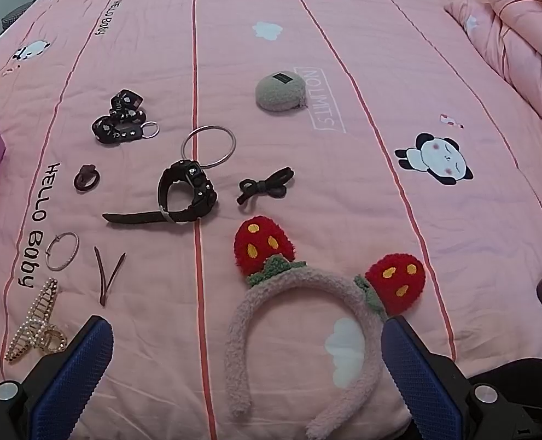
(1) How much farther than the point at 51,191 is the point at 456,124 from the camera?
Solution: around 8.2 cm
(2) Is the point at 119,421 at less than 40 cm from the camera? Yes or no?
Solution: yes
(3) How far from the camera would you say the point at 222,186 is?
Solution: around 39.9 cm
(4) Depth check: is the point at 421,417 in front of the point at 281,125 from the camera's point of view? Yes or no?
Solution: yes
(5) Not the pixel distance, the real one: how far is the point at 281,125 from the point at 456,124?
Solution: around 29.3 cm
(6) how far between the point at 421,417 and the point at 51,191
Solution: around 48.1 cm
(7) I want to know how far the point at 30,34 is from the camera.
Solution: around 65.0 cm
